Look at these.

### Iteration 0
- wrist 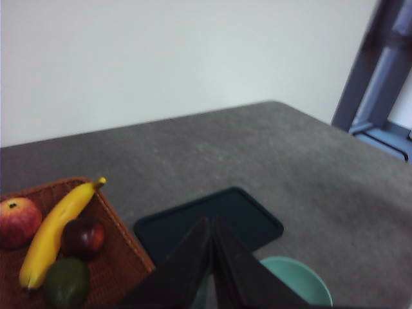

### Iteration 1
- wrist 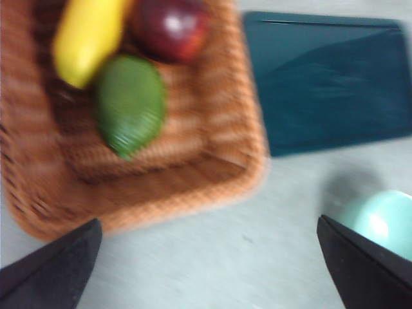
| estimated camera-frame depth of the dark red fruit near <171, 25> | 0.237 m |
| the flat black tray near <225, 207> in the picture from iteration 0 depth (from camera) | 0.629 m |
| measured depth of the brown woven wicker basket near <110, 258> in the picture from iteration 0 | 0.463 m |
